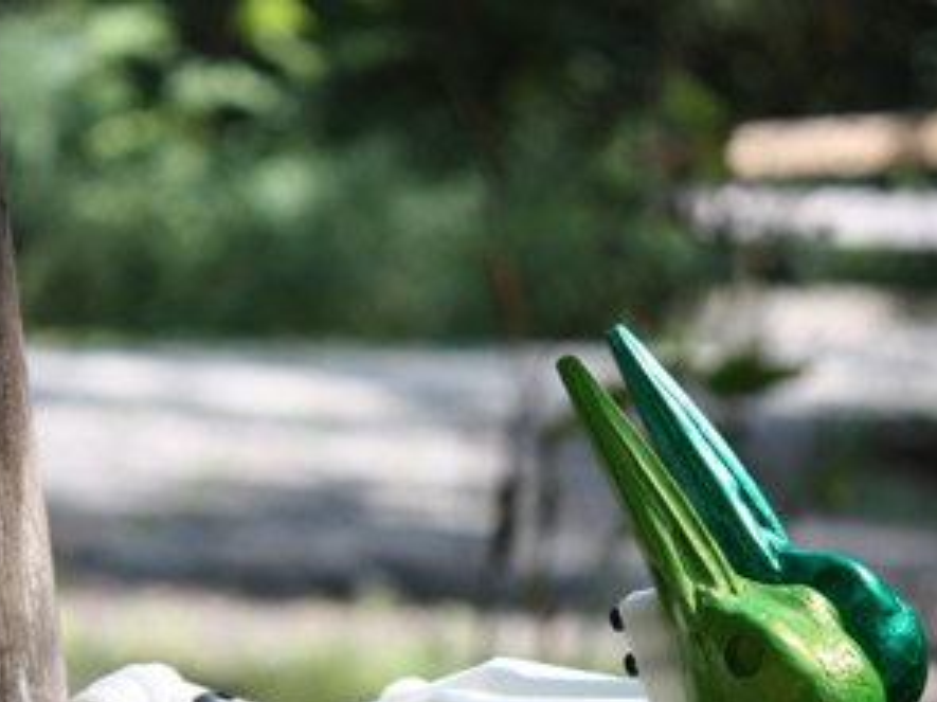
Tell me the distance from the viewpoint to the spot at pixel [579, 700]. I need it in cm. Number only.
83.7
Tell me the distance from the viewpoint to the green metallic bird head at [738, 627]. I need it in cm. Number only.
78.3
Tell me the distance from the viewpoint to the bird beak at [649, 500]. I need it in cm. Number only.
79.5
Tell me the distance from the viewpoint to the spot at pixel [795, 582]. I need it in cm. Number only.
81.3
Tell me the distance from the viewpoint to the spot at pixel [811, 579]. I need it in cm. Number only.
81.4
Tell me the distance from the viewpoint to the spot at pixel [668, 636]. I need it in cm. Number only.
80.6
